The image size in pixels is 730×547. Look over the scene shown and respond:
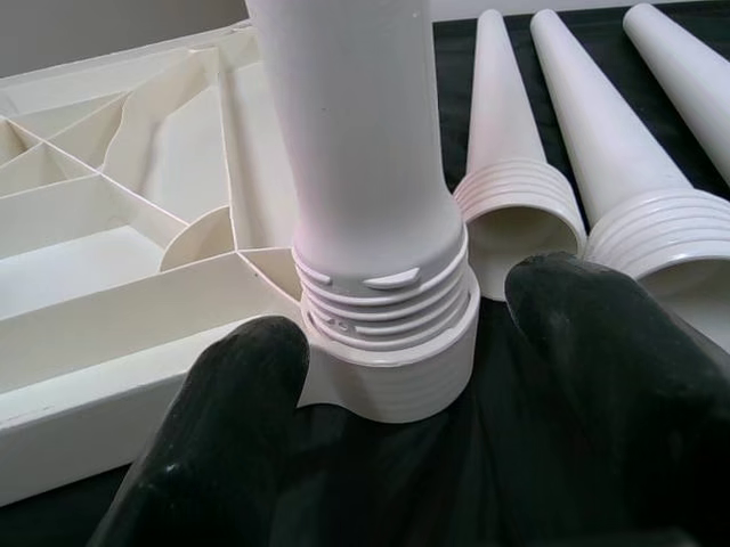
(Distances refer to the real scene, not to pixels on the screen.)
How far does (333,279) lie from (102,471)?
3.20 inches

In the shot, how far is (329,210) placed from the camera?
9.3 cm

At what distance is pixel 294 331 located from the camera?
8.9 centimetres

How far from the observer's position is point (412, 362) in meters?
0.111

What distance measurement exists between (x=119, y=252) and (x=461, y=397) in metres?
0.144

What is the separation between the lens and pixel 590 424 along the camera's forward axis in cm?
6.9

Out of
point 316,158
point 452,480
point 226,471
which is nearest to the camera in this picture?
point 226,471

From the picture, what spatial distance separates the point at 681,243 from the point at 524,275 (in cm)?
5.5

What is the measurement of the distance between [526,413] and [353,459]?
0.166ft

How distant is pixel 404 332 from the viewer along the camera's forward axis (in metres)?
0.107

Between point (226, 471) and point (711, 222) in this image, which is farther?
point (711, 222)

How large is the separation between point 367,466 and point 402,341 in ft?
0.127

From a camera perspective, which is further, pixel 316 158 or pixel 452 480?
pixel 452 480

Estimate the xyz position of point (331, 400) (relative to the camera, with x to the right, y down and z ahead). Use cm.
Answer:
(-1.0, 3.8, 13.3)

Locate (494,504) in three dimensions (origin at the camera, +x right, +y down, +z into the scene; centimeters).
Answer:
(3.2, 5.8, 11.3)

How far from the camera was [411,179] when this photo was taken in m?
0.089

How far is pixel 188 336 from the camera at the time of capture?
140 mm

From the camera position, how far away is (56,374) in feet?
0.437

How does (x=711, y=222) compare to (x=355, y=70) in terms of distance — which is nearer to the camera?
(x=355, y=70)

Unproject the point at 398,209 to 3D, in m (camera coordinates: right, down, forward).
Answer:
(0.007, -0.012, 0.092)

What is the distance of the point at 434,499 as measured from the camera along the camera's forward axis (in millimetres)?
115

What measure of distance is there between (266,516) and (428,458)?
0.064m

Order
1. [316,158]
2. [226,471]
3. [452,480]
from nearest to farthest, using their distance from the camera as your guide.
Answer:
[226,471] < [316,158] < [452,480]
